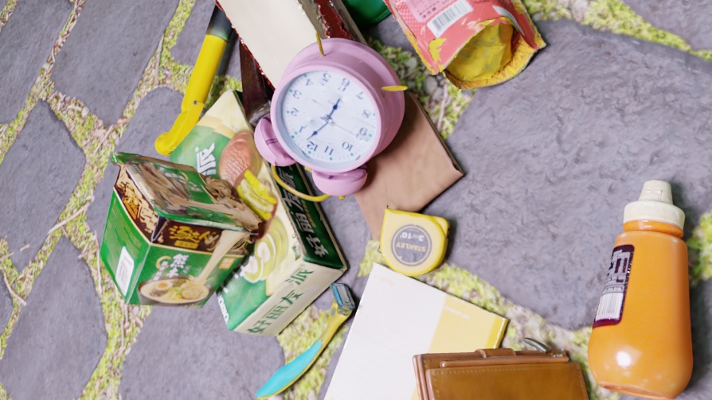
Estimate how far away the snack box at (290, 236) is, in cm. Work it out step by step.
Edges: (198, 123), (295, 318)
Real size ≈ 22.3 cm
Apparent size = √((295 − 198)² + (318 − 123)²) = 218 px
Focal length ≈ 730 px
Depth = focal length × real size ÷ apparent size = 730 × 22.3 ÷ 218 = 74.7 cm
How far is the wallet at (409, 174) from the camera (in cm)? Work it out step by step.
Edges: (354, 197), (442, 138)
Real size ≈ 9.9 cm
Apparent size = √((442 − 354)² + (197 − 138)²) = 106 px
Depth = focal length × real size ÷ apparent size = 730 × 9.9 ÷ 106 = 68.2 cm
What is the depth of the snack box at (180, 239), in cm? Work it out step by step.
Edges: (104, 229), (258, 229)
Real size ≈ 14.1 cm
Apparent size = 258 − 104 = 154 px
Depth = focal length × real size ÷ apparent size = 730 × 14.1 ÷ 154 = 66.8 cm
